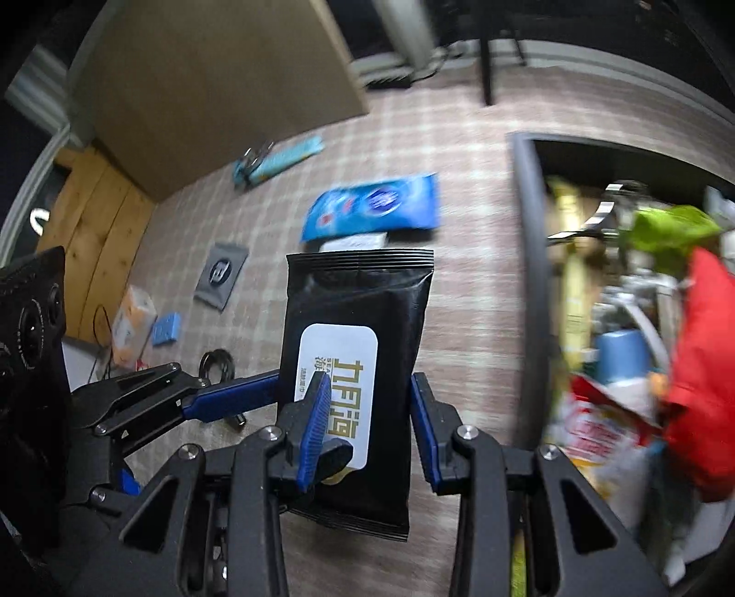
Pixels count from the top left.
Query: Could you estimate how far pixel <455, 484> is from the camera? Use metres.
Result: 0.06 metres
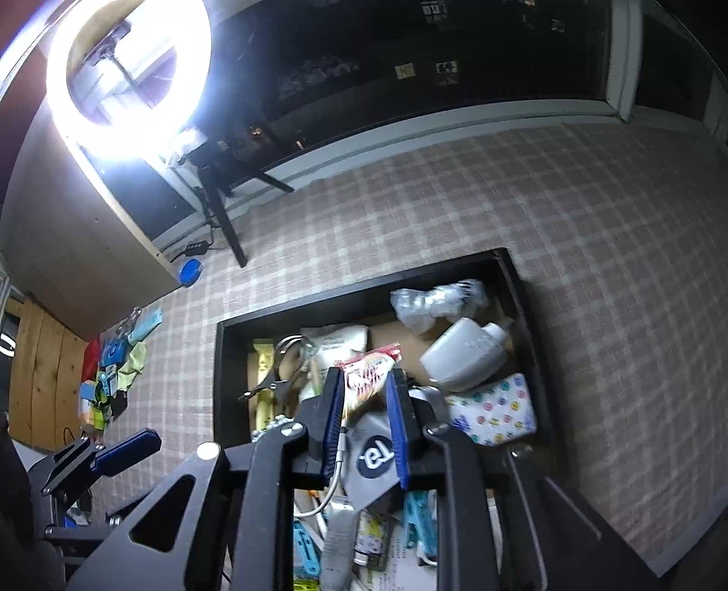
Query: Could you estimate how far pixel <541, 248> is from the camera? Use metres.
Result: 0.26 metres
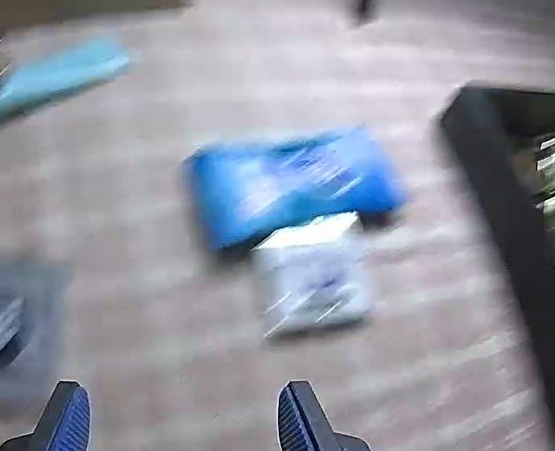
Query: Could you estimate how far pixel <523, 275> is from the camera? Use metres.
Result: 0.30 metres
